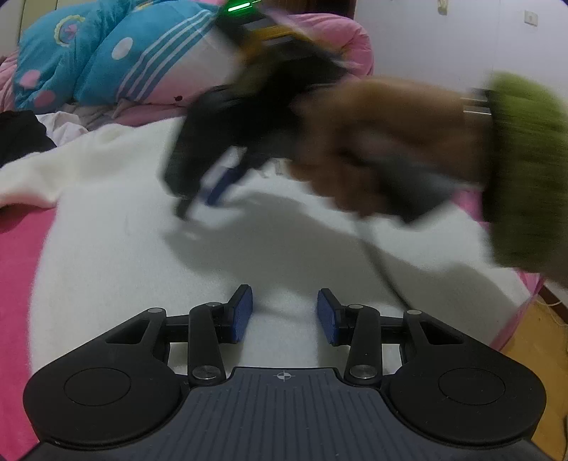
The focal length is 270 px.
distance from pixel x=452, y=55 to the white sweater @ x=124, y=248 - 175.1cm
line length pixel x=416, y=244 to pixel x=322, y=348 - 14.7cm
measured depth of the white sweater @ x=124, y=248 - 17.2cm
depth gap pixel x=316, y=7 vs pixel x=452, y=55 - 85.7cm
measured distance pixel x=316, y=7 to pixel x=260, y=369 - 295.5cm
camera distance difference pixel x=278, y=242 vs pixel x=322, y=348 - 7.1cm
